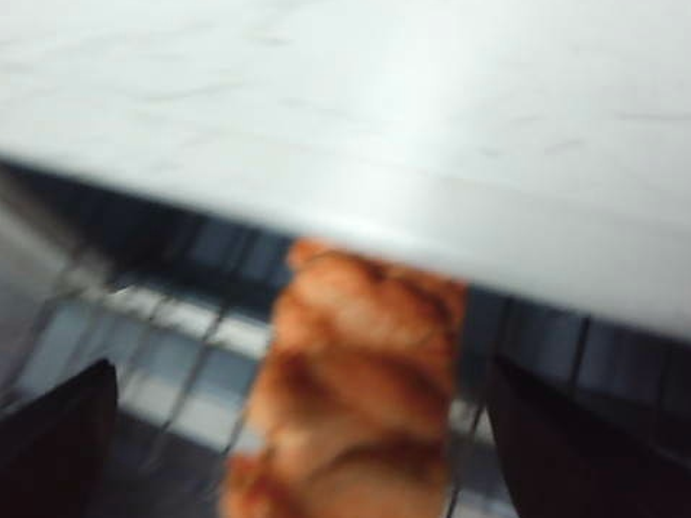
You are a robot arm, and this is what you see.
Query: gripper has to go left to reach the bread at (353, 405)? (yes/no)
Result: no
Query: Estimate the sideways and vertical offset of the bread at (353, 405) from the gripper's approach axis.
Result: 0.012 m to the right, 0.029 m down
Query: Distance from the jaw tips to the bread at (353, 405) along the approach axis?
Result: around 0.031 m
